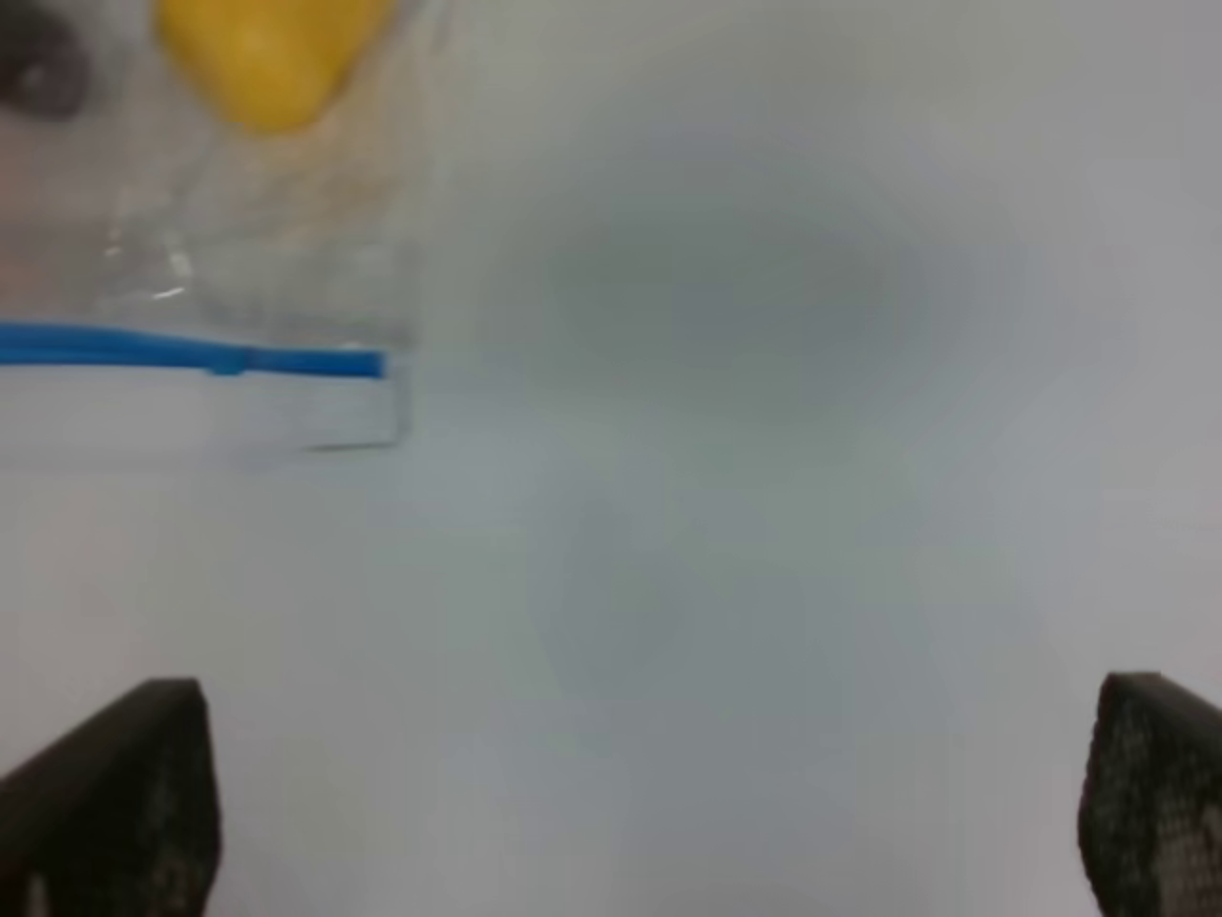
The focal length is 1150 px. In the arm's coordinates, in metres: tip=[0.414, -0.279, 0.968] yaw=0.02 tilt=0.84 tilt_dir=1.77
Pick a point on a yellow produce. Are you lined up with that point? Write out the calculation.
Yellow produce: at (270, 62)
Where the gripper would land, going straight down: (786, 915)
Offset right in the picture ≈ -0.172 m
Offset up in the picture ≈ 0.303 m
Picture right, in the arm's axes = (cos(yaw), sin(yaw)) = (cos(0.02), sin(0.02)) = (1.000, 0.020)
Picture up, in the arm's axes = (-sin(yaw), cos(yaw)) = (-0.020, 1.000)
Move = offset right * picture right + offset up * picture up = -0.172 * (1.000, 0.020) + 0.303 * (-0.020, 1.000) = (-0.178, 0.300) m
Goal = tip + move = (0.414, -0.279) + (-0.178, 0.300) = (0.236, 0.021) m
Distance to move = sqrt((-0.178)^2 + 0.300^2) = 0.349 m
Lined up (within 0.02 m)? 0.349 >= 0.02, so no
